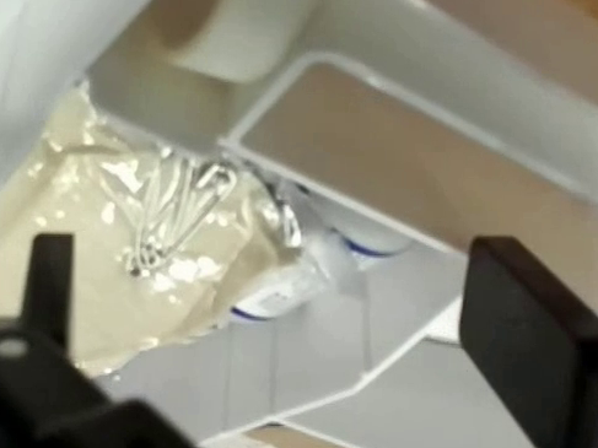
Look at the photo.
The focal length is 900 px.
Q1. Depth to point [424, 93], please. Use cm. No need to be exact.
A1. Approximately 13 cm

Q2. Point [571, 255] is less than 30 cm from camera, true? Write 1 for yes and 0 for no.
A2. 1

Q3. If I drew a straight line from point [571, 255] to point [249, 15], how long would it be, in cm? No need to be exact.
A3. Approximately 10 cm

